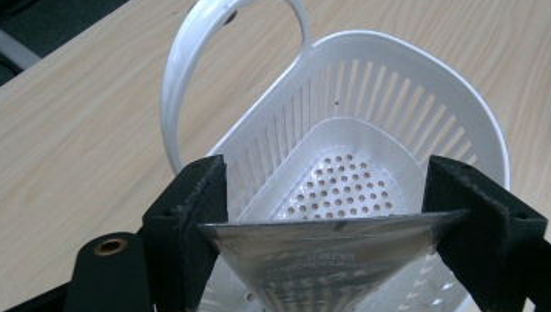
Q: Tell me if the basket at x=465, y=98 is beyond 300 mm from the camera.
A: no
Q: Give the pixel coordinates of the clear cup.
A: not in view
